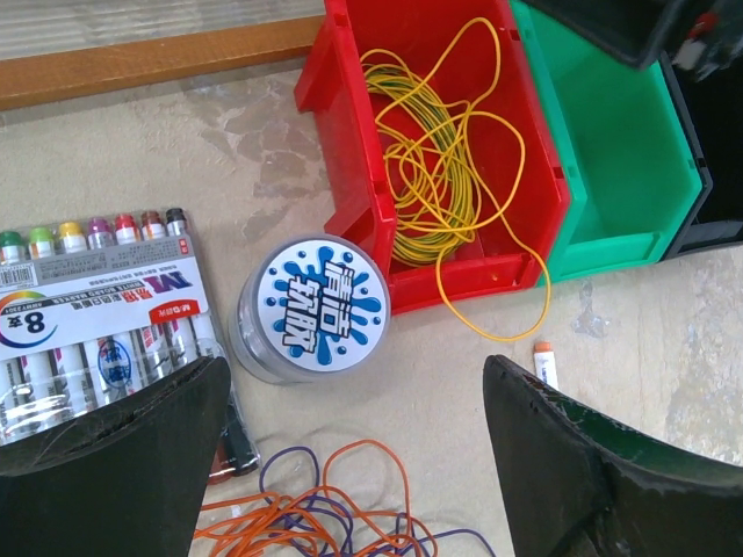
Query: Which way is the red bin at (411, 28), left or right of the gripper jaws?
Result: right
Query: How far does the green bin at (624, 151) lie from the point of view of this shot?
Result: 36.7 cm
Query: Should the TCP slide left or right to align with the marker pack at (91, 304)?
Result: left
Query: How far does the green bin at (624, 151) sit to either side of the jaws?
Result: 18.9 cm right
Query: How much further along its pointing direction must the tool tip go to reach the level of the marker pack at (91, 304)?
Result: 6.7 cm
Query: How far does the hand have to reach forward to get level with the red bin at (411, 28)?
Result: 23.4 cm
